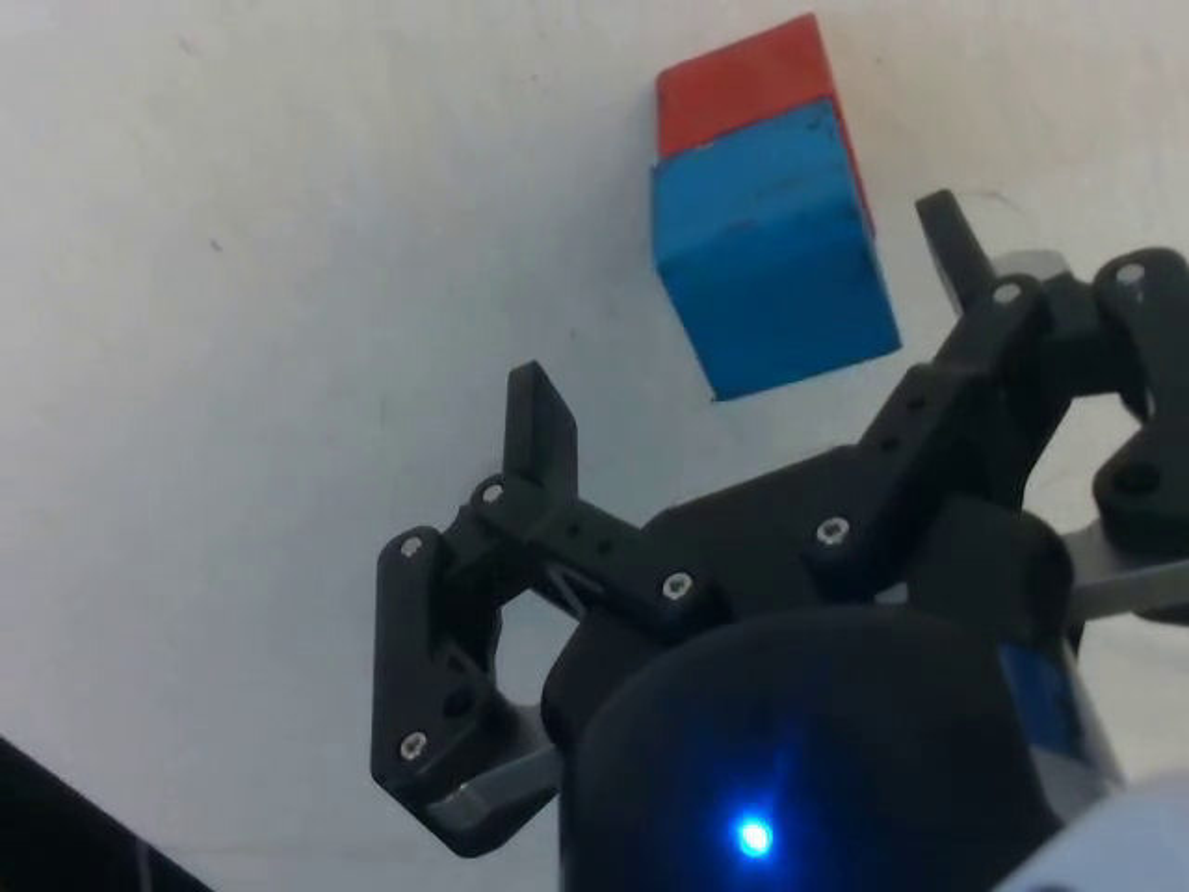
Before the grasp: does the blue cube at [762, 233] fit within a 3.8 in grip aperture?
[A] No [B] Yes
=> [B] Yes
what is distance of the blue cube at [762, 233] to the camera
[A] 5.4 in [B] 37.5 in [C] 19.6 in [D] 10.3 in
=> [D] 10.3 in
